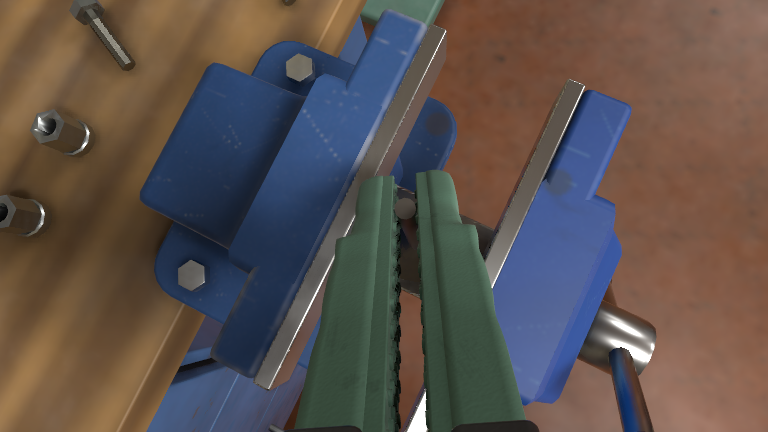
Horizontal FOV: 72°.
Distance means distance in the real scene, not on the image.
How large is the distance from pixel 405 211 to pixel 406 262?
0.093 meters

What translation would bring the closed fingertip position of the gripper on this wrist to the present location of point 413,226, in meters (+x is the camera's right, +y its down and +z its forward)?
(0.002, 0.009, -0.007)

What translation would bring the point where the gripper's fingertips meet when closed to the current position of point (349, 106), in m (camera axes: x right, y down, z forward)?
(-0.020, -0.034, 0.022)

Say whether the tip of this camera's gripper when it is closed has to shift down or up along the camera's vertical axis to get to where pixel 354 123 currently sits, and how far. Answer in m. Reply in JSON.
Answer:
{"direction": "up", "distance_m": 0.027}

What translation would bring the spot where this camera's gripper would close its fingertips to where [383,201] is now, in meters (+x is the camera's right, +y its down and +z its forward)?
(-0.008, 0.002, -0.020)

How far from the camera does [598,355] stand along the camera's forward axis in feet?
0.761

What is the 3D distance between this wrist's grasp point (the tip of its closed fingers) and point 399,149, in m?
0.042

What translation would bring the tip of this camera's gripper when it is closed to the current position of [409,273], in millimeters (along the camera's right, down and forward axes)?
(4, 32, 69)

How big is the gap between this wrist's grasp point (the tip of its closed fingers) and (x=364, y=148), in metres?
0.030

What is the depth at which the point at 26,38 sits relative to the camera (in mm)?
353

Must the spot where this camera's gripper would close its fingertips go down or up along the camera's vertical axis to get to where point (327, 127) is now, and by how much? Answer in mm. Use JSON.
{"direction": "up", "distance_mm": 26}

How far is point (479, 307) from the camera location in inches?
3.93

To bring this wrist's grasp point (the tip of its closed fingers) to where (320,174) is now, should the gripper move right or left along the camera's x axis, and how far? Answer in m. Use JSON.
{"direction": "left", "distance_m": 0.030}

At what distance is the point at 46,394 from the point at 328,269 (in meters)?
0.242

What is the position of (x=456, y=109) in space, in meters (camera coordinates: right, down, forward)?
(0.169, -0.249, 1.225)

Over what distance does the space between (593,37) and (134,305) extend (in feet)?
3.934

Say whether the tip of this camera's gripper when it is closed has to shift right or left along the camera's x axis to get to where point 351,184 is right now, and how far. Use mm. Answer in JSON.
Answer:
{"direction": "left", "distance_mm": 19}

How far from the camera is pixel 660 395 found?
3.570 feet

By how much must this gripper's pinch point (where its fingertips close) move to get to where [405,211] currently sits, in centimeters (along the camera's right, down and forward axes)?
(-0.2, 0.5, -2.3)

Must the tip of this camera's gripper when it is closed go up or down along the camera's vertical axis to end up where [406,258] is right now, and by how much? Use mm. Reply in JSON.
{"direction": "down", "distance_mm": 25}
